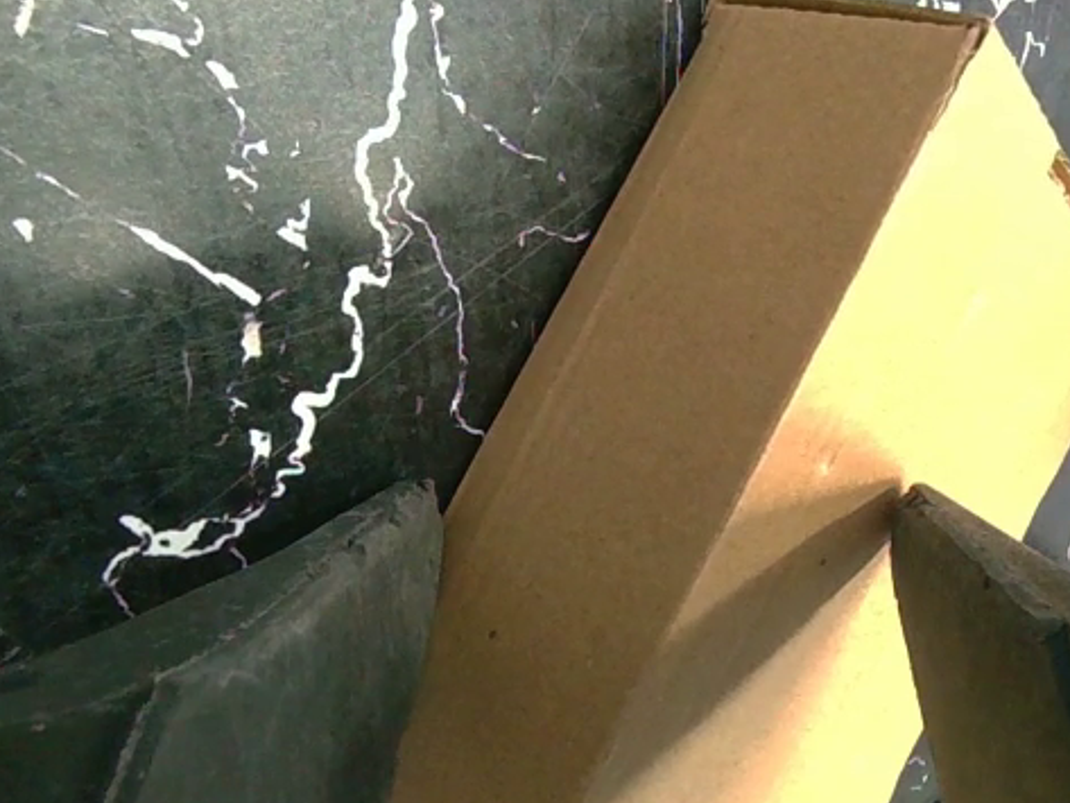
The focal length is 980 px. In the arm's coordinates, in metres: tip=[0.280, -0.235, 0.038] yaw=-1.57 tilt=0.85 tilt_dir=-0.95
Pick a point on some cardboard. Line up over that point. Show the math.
Cardboard: at (842, 324)
Where the gripper would land: (658, 500)
Error right in the image: about 0.007 m
Error up in the image: about 0.034 m
Image right, in the arm's axes = (cos(yaw), sin(yaw)) = (cos(-1.57), sin(-1.57)) = (0.001, -1.000)
Image up, in the arm's axes = (-sin(yaw), cos(yaw)) = (1.000, 0.001)
Move = error right * image right + error up * image up = 0.007 * (0.001, -1.000) + 0.034 * (1.000, 0.001) = (0.034, -0.007) m
New position = tip + move = (0.280, -0.235) + (0.034, -0.007) = (0.314, -0.242) m
Distance to move = sqrt(0.034^2 + (-0.007)^2) = 0.035 m
Lined up to begin with (within 0.02 m)? 0.035 >= 0.02, so no
